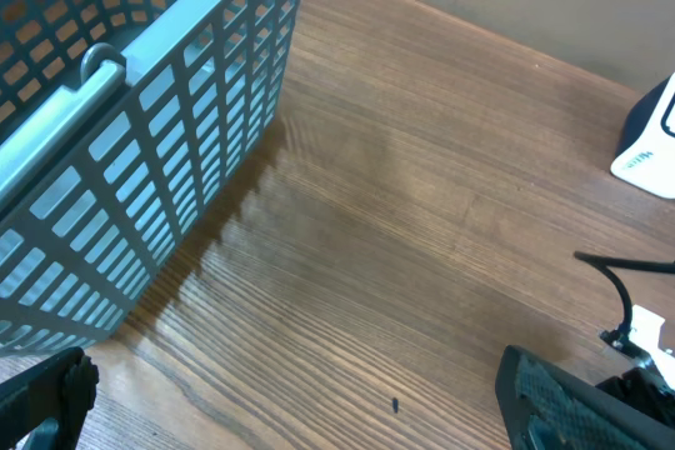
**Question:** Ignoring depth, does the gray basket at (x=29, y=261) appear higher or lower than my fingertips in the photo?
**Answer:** higher

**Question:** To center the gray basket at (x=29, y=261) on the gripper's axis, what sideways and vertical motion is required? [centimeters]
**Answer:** 12.5 centimetres to the left / 2.7 centimetres down

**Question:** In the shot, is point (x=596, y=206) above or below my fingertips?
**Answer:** above

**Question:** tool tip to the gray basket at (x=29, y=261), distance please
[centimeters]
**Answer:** approx. 15.7 centimetres

